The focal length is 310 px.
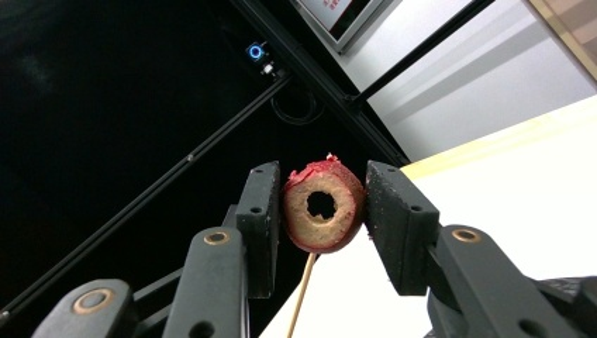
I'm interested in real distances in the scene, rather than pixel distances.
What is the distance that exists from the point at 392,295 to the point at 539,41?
1.325 m

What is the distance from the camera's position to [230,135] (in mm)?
1359

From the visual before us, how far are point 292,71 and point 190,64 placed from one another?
1.548 feet

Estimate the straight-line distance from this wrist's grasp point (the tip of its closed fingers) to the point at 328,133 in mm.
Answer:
1491

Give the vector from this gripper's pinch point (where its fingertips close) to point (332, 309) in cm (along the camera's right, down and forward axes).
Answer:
(3.4, 16.7, 26.4)

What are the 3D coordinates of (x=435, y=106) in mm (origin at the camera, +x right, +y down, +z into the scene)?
(693, -314, 1535)

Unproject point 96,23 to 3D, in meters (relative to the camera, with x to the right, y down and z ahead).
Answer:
(-0.817, -0.590, 1.230)

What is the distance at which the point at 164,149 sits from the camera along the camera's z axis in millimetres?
1233

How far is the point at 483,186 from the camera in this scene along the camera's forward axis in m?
0.340

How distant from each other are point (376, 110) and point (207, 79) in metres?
0.947

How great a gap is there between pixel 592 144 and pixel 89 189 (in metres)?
1.315

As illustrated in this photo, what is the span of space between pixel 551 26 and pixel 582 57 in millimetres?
161

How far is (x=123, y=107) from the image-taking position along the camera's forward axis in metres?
1.206

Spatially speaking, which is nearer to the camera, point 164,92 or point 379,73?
point 164,92

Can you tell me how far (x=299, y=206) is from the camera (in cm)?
8.4

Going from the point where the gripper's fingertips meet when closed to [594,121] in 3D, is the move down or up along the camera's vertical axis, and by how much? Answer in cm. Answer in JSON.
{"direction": "up", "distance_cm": 5.3}

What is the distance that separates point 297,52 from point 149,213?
0.959 meters

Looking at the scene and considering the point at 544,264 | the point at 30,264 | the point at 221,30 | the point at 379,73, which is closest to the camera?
the point at 544,264

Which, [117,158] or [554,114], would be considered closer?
[554,114]

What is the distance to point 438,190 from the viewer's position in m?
0.410

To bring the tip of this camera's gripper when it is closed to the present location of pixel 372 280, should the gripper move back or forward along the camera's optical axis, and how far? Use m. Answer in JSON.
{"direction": "forward", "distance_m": 0.247}

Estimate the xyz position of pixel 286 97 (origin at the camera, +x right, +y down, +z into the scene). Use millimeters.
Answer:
(-57, -354, 1532)

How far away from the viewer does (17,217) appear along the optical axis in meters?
1.005

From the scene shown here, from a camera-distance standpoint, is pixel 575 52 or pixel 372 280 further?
pixel 575 52

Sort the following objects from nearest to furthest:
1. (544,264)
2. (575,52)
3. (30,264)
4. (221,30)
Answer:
(544,264) < (30,264) < (575,52) < (221,30)

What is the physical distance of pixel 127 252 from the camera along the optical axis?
109.5cm

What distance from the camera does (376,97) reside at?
5.644 feet
